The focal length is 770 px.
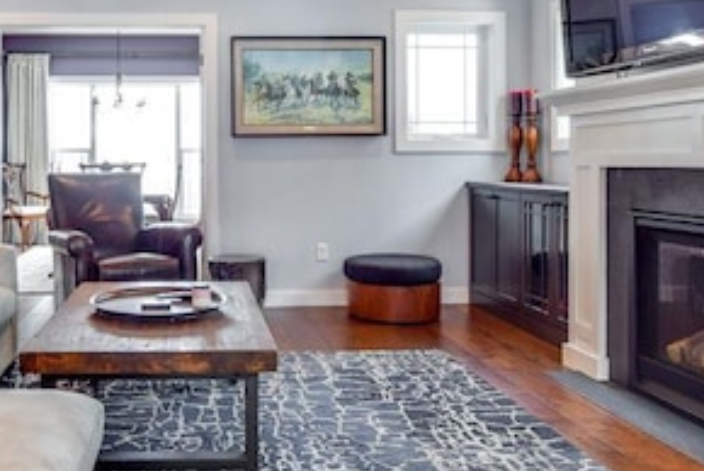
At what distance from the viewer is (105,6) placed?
499 centimetres

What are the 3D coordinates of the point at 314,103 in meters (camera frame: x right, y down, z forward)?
(-0.28, -0.94, 5.37)

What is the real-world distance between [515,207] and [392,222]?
37.1 inches

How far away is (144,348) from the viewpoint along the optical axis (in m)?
2.30

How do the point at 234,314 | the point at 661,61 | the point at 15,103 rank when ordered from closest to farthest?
the point at 234,314
the point at 661,61
the point at 15,103

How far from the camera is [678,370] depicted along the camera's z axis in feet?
11.3

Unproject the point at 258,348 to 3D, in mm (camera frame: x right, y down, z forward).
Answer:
(-290, 334, 2331)

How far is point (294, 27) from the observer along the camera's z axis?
5.31 meters

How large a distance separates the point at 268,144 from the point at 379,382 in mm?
2263

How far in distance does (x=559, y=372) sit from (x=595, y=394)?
372mm

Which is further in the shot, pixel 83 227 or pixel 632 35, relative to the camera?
pixel 83 227

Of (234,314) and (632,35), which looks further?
(632,35)

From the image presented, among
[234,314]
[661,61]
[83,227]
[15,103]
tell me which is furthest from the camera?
[15,103]

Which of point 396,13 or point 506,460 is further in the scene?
point 396,13

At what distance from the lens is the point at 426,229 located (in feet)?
18.7

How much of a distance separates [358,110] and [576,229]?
1.95 metres

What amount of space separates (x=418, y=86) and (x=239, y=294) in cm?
308

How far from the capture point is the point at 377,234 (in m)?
5.60

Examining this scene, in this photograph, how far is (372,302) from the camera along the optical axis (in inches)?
197

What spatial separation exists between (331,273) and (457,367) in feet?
5.78

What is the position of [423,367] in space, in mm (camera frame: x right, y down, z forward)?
(318, 628, 3943)

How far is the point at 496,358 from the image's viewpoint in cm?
425

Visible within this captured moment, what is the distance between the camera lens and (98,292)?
3.26 m
